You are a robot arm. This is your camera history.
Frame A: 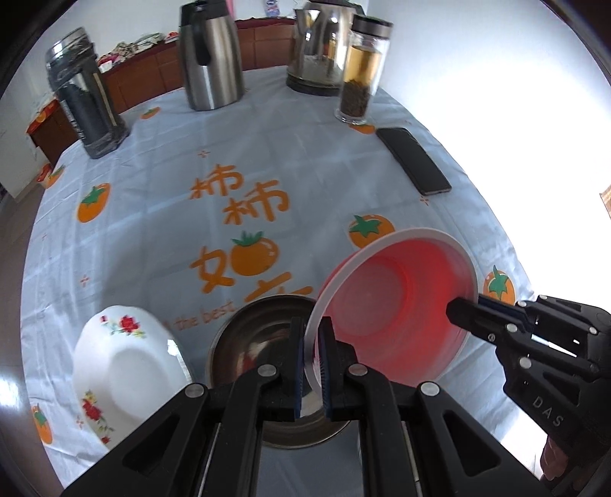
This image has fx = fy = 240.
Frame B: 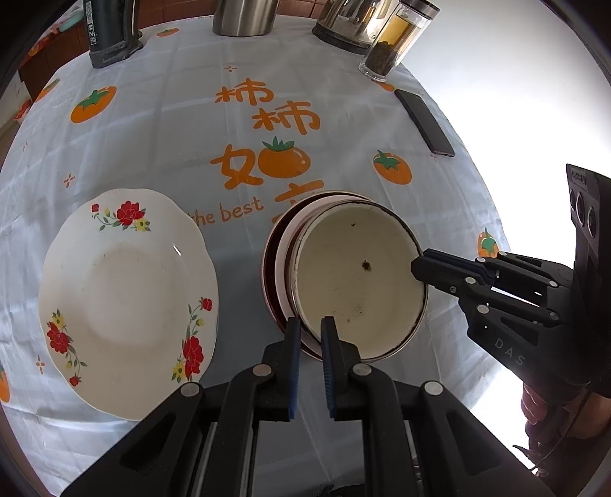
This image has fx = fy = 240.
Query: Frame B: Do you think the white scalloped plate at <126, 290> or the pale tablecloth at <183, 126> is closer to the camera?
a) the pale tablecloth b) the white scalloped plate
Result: b
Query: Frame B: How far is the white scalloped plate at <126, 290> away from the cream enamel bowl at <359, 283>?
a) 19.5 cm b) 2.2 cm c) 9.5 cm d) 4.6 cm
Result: a
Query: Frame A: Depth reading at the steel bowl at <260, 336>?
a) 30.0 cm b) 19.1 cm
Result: b
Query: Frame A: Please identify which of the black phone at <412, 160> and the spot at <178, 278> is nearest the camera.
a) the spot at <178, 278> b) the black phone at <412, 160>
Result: a
